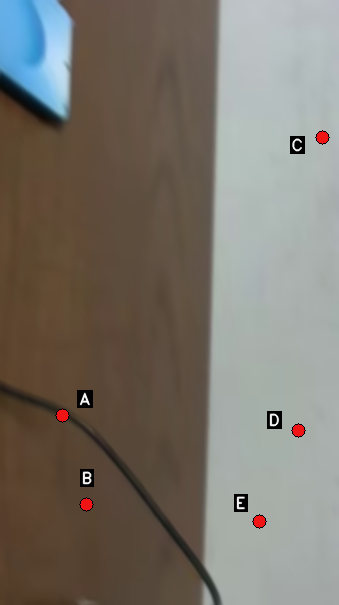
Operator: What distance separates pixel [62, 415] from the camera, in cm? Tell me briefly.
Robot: Looks like 38.9cm.
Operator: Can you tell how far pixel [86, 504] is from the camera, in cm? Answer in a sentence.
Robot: The depth is 41.5cm.
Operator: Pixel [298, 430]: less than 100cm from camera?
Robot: yes
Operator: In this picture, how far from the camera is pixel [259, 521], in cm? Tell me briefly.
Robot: Approximately 57.8cm.
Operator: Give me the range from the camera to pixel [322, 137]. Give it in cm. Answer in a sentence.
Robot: That's 63.4cm.
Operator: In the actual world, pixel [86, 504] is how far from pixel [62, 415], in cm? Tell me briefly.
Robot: 7.4cm or so.
